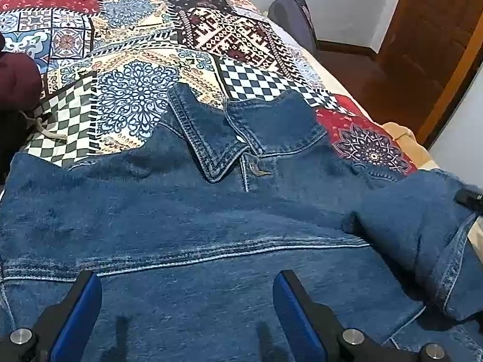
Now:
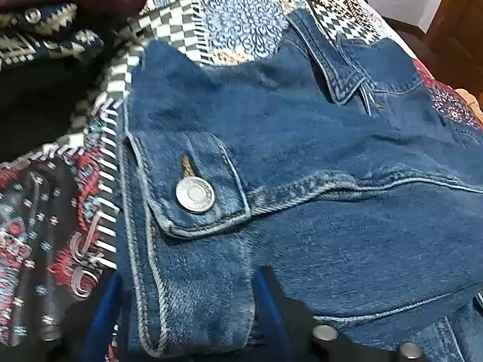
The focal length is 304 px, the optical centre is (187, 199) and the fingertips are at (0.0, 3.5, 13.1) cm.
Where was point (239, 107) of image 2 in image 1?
[99, 204]
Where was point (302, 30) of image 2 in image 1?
[177, 109]
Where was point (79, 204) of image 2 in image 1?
out of view
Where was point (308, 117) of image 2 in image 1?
[163, 209]
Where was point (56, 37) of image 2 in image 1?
out of view
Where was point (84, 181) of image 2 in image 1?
out of view
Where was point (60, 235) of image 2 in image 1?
out of view
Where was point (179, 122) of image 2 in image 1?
[34, 228]
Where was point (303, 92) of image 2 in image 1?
[174, 175]
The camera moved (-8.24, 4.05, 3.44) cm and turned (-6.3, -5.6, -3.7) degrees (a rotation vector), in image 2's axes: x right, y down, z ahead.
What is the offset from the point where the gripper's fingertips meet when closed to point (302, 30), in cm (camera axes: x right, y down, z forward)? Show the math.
In image 1: (177, 109)
Lens distortion: too large to triangulate
Depth by eye ≈ 23.7 cm
Right of the camera ≈ 10.7 cm
Down from the camera ≈ -15.7 cm
Offset = (right, down, depth) - fingertips = (10.7, -15.7, 23.7) - (0.0, 3.5, 13.1) = (10.7, -19.2, 10.6) cm
Between the fingers? no
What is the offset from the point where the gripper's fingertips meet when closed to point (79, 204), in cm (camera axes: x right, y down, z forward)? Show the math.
In image 1: out of view, so can't triangulate
Depth by eye ≈ 19.1 cm
Right of the camera ≈ -7.1 cm
Down from the camera ≈ 0.3 cm
Offset = (right, down, depth) - fingertips = (-7.1, 0.3, 19.1) - (0.0, 3.5, 13.1) = (-7.1, -3.2, 6.0) cm
Between the fingers? no
